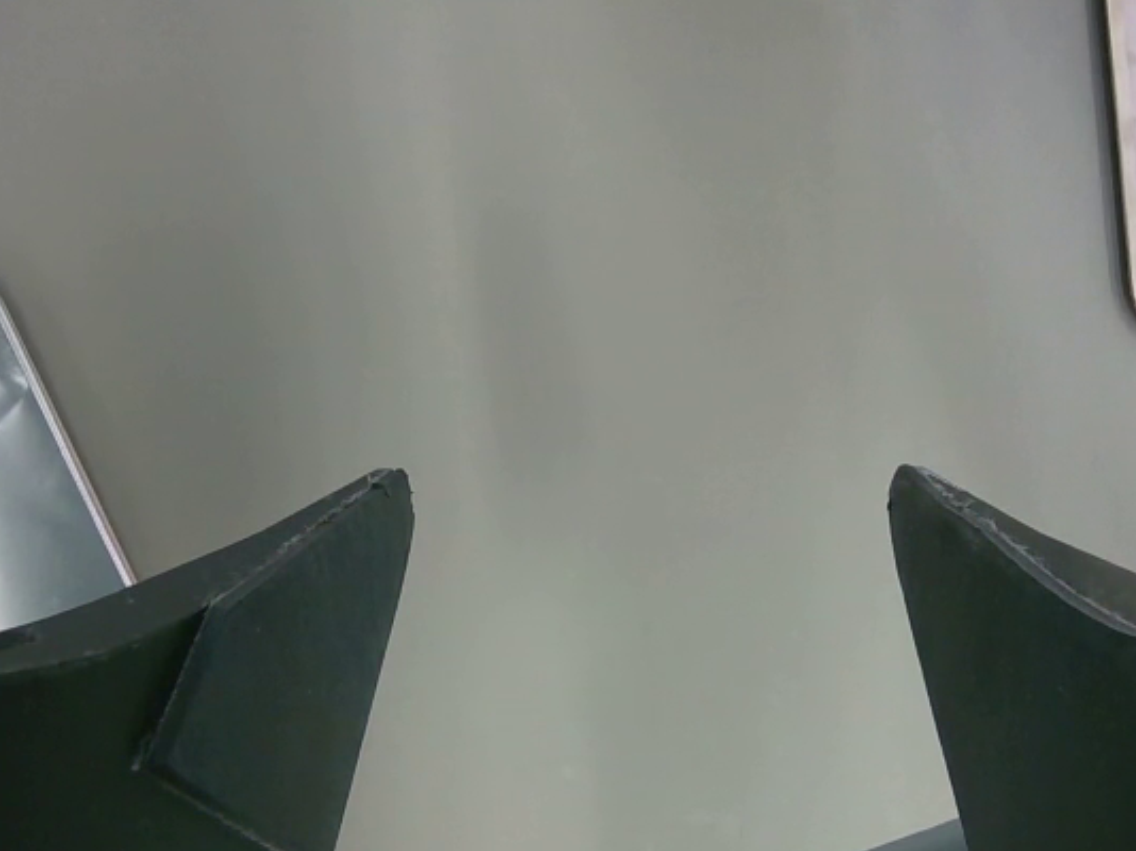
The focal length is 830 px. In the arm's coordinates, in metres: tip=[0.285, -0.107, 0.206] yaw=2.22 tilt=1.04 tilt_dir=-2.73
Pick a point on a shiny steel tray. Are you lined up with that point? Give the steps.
Shiny steel tray: at (32, 545)
Spot straight below the gripper: (480, 487)
Error right in the image: about -0.144 m
Error up in the image: about -0.018 m
Image right, in the arm's axes = (cos(yaw), sin(yaw)) = (cos(2.22), sin(2.22)) = (-0.605, 0.797)
Image up, in the arm's axes = (-sin(yaw), cos(yaw)) = (-0.797, -0.605)
Move = error right * image right + error up * image up = -0.144 * (-0.605, 0.797) + (-0.018) * (-0.797, -0.605) = (0.101, -0.104) m
New position = tip + move = (0.285, -0.107) + (0.101, -0.104) = (0.386, -0.211) m
Length of the move = sqrt(0.101^2 + (-0.104)^2) = 0.145 m
Lined up (within 0.02 m)? 0.145 >= 0.02, so no
